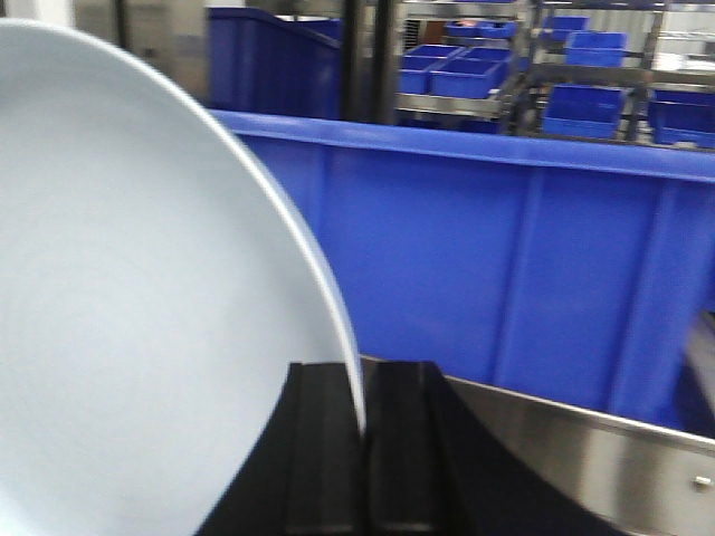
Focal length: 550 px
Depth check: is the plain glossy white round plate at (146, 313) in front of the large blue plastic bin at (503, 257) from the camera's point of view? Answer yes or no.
Yes.
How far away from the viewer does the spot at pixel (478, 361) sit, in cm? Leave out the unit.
36.0
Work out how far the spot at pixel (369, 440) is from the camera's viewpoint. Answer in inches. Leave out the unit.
3.6
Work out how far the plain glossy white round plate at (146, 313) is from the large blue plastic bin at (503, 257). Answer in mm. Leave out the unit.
230
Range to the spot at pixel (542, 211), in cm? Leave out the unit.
32.1
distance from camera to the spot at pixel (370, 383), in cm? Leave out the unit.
10.6
